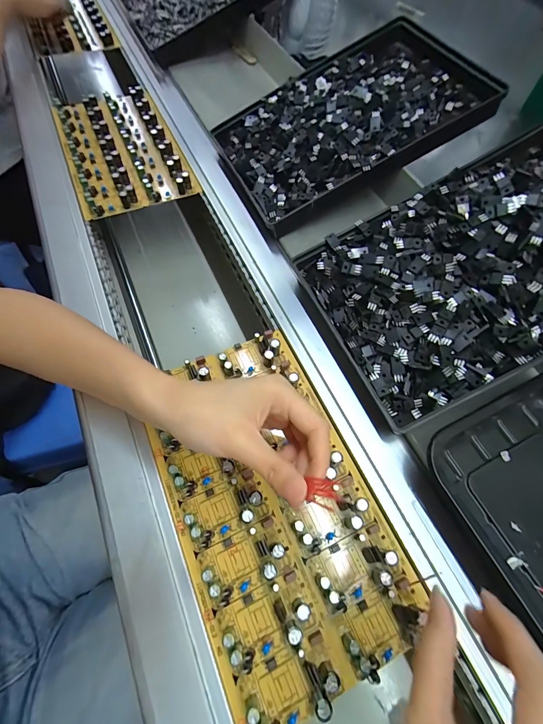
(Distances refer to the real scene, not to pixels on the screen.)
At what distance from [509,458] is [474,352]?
0.304 feet

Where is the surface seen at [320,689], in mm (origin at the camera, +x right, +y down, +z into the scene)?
(30, 201, 196)

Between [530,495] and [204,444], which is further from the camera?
[530,495]

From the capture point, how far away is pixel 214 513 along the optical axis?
0.819ft

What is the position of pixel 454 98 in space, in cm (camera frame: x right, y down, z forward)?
(20.7, -29.7, 35.9)

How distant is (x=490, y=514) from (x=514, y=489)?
3.0 centimetres

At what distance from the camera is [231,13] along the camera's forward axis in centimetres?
50.9

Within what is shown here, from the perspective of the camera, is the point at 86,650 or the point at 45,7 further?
the point at 45,7

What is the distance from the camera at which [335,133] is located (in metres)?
0.351

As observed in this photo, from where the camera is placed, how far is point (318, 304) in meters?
0.304

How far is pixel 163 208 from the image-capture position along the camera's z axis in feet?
1.947

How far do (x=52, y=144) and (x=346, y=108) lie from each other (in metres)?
0.636

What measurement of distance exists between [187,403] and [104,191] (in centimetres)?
36.1

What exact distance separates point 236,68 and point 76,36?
0.298 metres

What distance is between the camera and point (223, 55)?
0.557m

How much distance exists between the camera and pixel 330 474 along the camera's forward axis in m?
0.247

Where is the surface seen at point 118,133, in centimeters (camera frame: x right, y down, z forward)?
(-22.4, -33.6, 46.9)

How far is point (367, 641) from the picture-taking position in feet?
0.718

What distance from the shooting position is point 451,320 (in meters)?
0.265

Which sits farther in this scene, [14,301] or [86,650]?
[86,650]

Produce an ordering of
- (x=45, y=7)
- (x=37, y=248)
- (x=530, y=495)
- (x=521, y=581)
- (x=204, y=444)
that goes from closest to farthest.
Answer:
(x=204, y=444)
(x=521, y=581)
(x=530, y=495)
(x=45, y=7)
(x=37, y=248)

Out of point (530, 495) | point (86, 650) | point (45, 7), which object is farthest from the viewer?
point (45, 7)

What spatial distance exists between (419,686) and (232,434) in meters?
0.144
